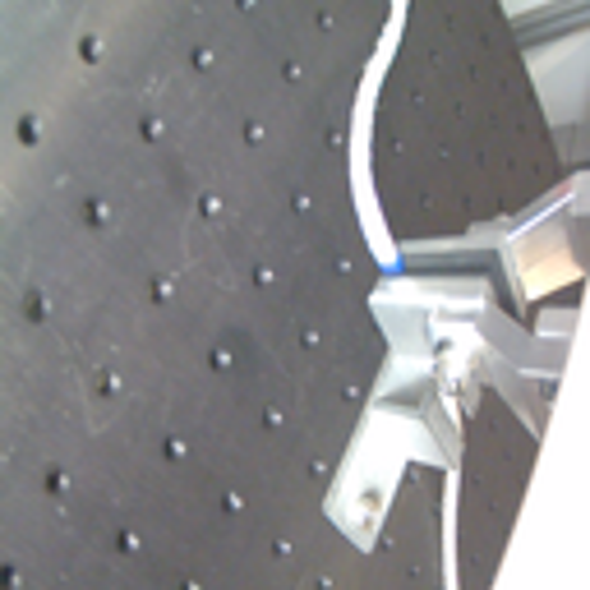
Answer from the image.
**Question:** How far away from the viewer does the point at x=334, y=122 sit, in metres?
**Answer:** 0.173 metres

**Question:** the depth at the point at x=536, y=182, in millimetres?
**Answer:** 277 millimetres

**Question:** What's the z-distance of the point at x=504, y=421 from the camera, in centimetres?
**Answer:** 24.8 centimetres

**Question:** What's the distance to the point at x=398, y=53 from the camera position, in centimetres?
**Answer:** 19.7 centimetres

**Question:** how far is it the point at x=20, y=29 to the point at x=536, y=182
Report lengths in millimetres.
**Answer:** 282 millimetres

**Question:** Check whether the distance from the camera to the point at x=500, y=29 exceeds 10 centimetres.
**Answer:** yes

